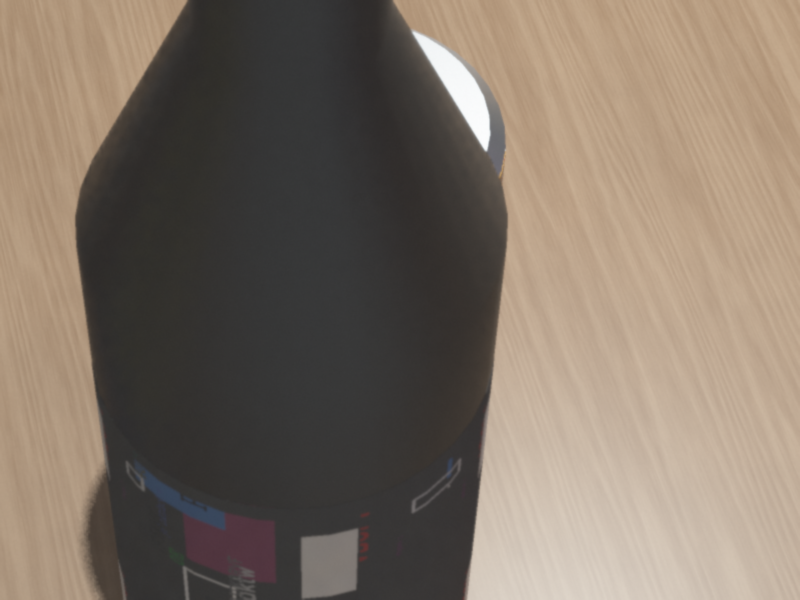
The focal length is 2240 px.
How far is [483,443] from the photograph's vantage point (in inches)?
17.19

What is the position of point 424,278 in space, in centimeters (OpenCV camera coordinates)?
(0.4, -0.4, 36.9)

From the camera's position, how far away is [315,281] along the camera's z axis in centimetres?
36.0

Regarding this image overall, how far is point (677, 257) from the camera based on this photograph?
627mm

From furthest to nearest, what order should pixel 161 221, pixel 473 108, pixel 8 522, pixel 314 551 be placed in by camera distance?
1. pixel 8 522
2. pixel 473 108
3. pixel 314 551
4. pixel 161 221

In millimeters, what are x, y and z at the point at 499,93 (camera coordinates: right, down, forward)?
(29, -61, 662)

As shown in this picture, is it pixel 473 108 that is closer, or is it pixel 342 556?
pixel 342 556

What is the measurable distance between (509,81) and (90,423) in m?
0.17

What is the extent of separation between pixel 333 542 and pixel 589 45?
299 mm

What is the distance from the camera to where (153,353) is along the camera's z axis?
1.226 feet

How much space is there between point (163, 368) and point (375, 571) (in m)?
0.07

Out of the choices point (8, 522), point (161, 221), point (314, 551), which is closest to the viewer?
point (161, 221)

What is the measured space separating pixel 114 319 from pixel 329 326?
3.9 cm

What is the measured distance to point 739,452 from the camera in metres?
0.59

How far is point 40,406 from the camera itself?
0.59 metres

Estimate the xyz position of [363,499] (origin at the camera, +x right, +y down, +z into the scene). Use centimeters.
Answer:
(-0.7, 3.6, 40.1)

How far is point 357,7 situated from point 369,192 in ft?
0.11

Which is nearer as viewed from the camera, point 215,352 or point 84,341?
point 215,352

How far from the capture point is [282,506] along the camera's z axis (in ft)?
1.31

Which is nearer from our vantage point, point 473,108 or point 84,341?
point 473,108

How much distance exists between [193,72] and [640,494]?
26.4 cm

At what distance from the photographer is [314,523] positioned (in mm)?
404

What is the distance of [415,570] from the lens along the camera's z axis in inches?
17.08
